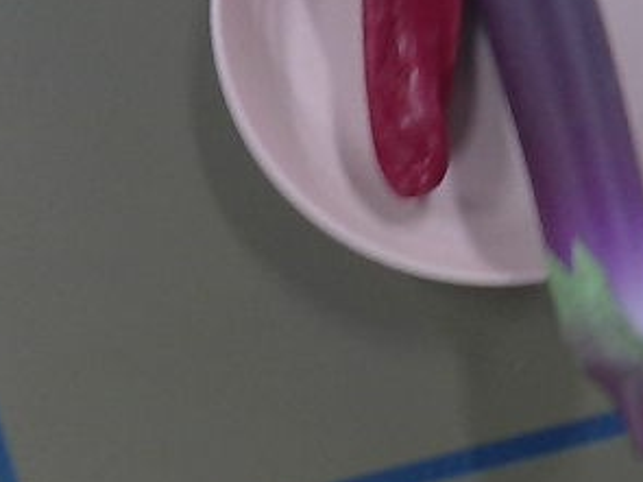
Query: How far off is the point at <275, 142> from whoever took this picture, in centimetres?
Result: Looks like 36.5 centimetres.
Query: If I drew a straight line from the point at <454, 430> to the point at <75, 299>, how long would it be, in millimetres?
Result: About 156 millimetres apart.
